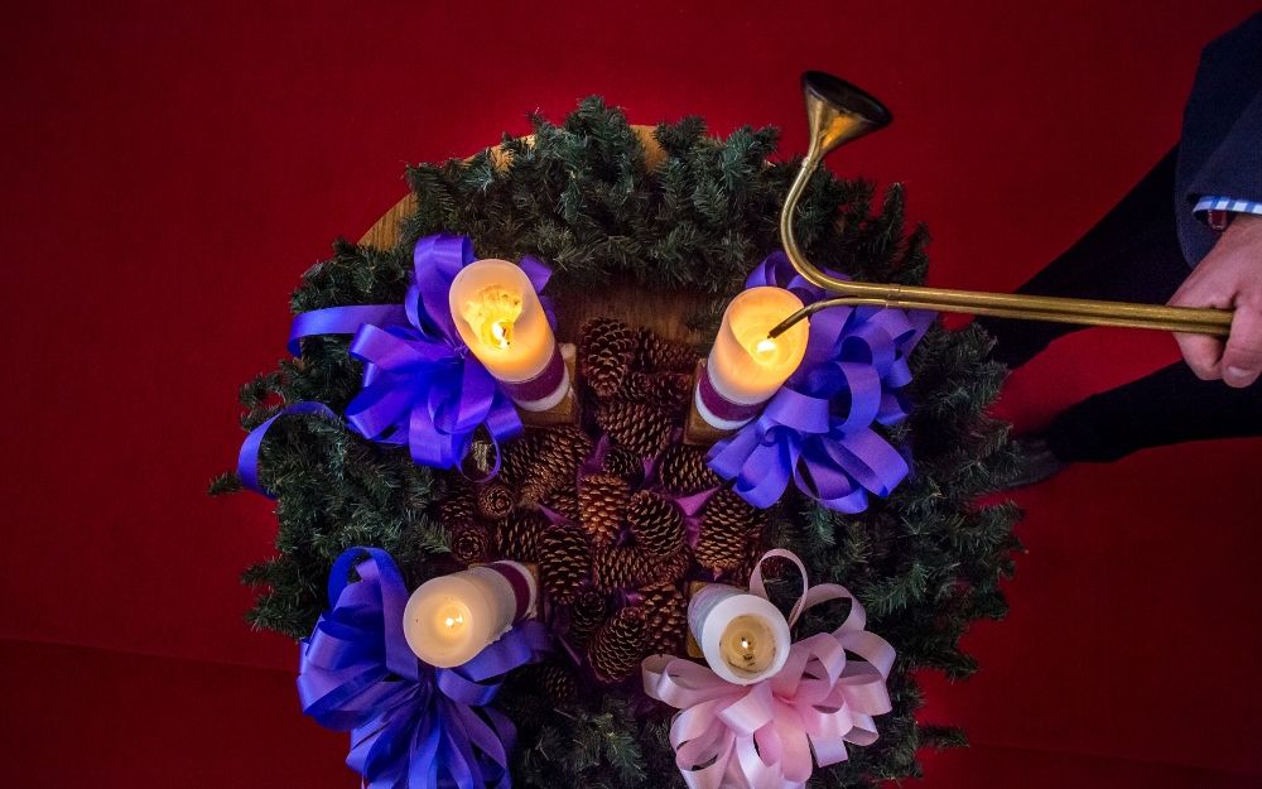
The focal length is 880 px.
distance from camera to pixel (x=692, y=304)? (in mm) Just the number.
939

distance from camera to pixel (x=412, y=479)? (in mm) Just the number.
841

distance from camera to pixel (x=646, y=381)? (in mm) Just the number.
874

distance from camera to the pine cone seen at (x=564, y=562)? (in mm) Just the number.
864

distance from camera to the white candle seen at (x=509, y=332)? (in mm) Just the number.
752

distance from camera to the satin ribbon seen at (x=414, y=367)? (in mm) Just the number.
802

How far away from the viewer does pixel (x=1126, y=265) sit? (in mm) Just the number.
1128

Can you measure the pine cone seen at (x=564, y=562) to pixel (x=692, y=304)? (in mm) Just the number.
302

